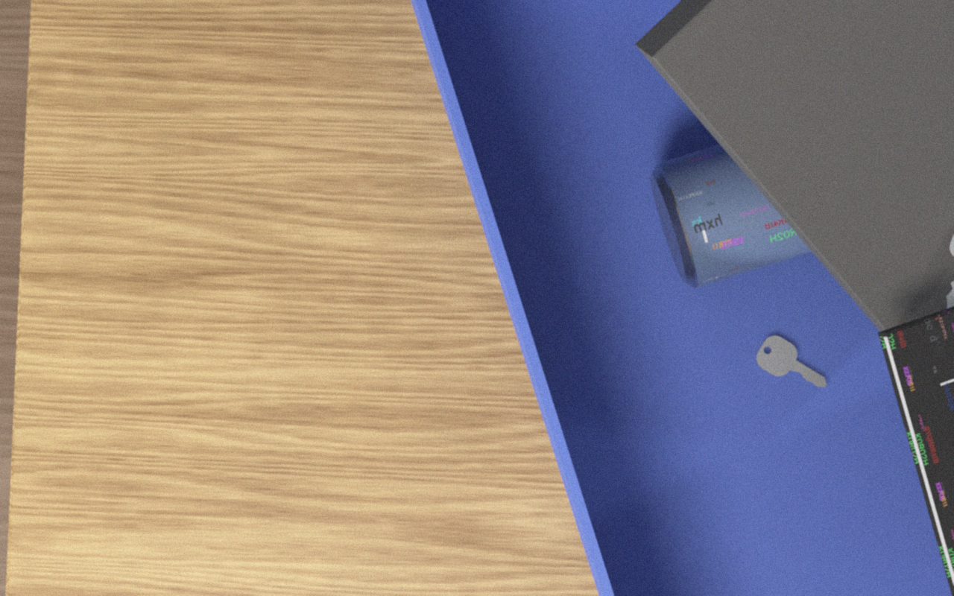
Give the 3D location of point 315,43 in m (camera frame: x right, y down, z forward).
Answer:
(-0.085, -0.134, 1.222)

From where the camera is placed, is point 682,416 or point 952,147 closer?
point 952,147

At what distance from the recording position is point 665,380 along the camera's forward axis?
1.216m

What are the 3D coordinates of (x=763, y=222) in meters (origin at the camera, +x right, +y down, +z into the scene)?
(0.142, -0.037, 1.153)

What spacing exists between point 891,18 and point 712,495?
275mm

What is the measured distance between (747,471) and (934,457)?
0.123 m

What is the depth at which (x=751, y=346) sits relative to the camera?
1.216 metres

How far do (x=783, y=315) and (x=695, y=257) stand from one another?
0.085 meters

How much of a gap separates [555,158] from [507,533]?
198 millimetres

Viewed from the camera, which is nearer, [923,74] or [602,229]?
[923,74]

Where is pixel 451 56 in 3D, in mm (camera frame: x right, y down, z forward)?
(-13, -127, 1219)

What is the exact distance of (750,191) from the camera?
1152 millimetres

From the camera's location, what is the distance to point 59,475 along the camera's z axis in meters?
1.218

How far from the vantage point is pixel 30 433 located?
1.218 m

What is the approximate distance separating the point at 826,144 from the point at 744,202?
6.2 cm

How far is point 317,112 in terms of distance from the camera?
1221 millimetres

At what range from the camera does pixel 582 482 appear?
47.83 inches

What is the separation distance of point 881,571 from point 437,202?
0.989 ft

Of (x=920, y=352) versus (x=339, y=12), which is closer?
(x=920, y=352)

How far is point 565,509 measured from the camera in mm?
1218

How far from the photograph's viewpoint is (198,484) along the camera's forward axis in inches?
47.94
